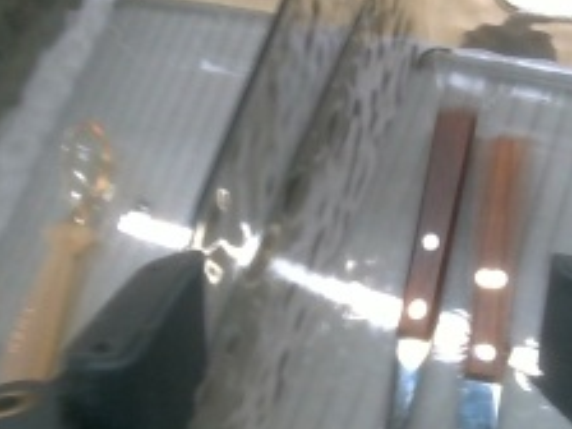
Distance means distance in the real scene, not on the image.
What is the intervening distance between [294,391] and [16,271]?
15.5cm

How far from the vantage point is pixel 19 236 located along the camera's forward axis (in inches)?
11.29

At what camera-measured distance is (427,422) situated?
0.651ft

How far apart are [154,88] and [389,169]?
0.14 metres

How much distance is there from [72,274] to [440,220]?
0.559 feet

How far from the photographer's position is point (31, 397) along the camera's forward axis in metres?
0.07

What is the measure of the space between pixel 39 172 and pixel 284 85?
159mm

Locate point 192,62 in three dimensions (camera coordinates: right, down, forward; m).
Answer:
(-0.048, -0.080, 0.302)

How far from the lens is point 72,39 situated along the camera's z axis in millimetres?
321

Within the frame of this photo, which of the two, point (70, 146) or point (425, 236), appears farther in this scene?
point (70, 146)

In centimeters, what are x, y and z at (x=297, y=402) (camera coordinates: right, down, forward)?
(0.5, 7.4, 21.5)

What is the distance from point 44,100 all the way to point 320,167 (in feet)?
0.62

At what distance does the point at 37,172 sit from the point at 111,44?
0.08 m

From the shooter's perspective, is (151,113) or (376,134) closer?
(376,134)

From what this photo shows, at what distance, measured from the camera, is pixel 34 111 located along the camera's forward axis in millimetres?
303

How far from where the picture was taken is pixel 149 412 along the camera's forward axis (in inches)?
2.82

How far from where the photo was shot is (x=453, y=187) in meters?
0.23

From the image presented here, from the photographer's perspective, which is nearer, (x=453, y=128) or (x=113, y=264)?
(x=453, y=128)

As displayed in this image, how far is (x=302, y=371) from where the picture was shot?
219 mm

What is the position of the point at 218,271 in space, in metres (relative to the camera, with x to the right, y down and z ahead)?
(-0.022, 0.019, 0.182)

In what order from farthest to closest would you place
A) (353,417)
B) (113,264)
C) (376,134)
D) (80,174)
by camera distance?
(80,174) > (113,264) > (376,134) > (353,417)

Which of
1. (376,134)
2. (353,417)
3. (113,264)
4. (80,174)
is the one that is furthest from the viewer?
(80,174)

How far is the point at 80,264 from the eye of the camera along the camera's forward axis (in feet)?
0.88
